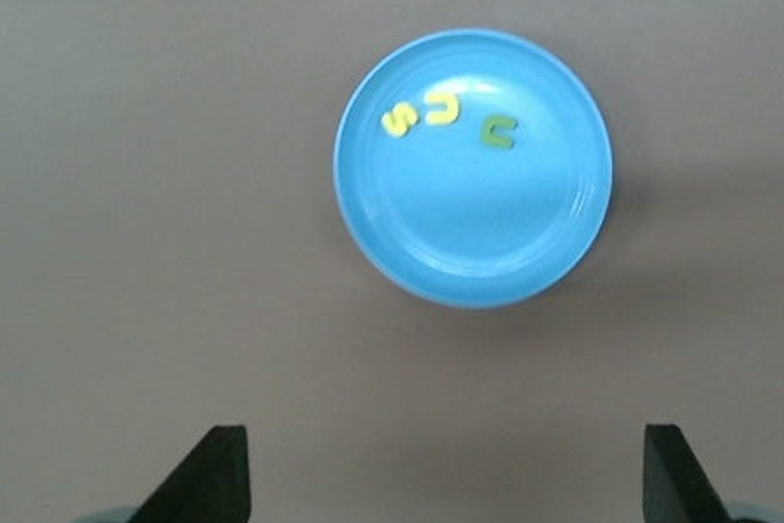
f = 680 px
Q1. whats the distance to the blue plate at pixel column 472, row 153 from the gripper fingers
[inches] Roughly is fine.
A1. 13 in.

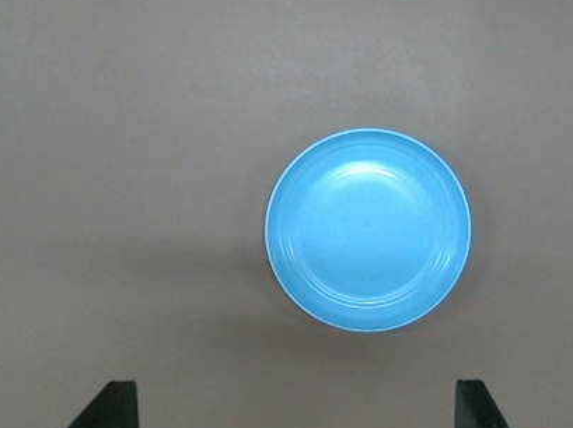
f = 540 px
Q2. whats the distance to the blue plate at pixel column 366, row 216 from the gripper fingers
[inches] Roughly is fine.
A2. 15 in.

